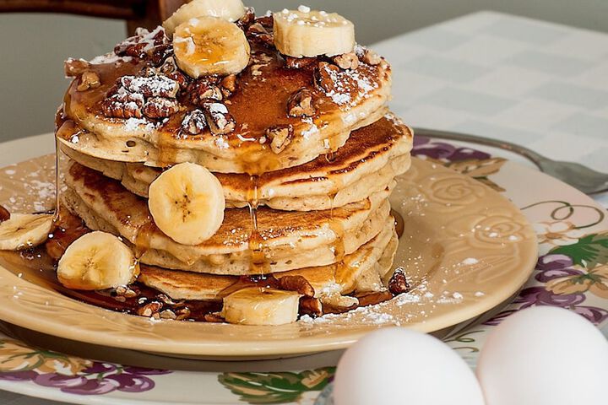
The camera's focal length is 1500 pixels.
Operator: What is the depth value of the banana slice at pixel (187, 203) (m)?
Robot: It's about 0.536m away.
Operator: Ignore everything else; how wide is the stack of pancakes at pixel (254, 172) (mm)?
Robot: Maybe 126mm.
